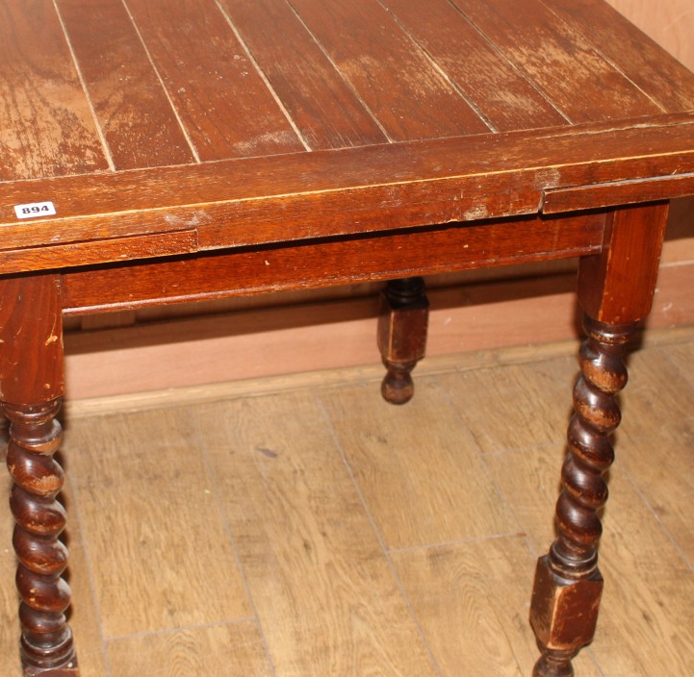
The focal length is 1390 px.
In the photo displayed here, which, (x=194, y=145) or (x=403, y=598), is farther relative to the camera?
(x=403, y=598)

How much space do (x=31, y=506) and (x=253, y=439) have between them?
83 cm

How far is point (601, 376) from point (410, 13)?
50 centimetres

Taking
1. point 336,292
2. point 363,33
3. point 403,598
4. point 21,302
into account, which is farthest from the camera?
point 336,292

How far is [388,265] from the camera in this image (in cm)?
151

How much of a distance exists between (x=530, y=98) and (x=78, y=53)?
52cm

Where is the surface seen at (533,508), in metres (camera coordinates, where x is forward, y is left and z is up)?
(2.23, -0.30, -0.27)

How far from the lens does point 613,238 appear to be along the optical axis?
1540mm

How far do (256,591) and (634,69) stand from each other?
936 mm

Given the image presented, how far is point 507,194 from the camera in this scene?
1.41 meters

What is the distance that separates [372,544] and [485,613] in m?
0.21

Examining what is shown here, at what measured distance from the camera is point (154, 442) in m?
2.33

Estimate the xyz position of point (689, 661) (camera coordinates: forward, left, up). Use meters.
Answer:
(1.96, -0.48, -0.45)

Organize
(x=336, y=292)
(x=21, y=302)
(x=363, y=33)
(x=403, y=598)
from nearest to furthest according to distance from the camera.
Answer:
(x=21, y=302) < (x=363, y=33) < (x=403, y=598) < (x=336, y=292)

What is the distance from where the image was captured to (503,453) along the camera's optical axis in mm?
2343

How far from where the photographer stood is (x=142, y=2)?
1716mm

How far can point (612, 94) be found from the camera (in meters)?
1.55

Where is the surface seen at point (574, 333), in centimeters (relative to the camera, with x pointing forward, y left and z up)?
(260, -42, 1)

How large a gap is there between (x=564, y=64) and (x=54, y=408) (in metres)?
0.70

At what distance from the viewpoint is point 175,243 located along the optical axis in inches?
52.7

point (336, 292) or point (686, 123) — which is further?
point (336, 292)

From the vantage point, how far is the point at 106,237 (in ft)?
4.29
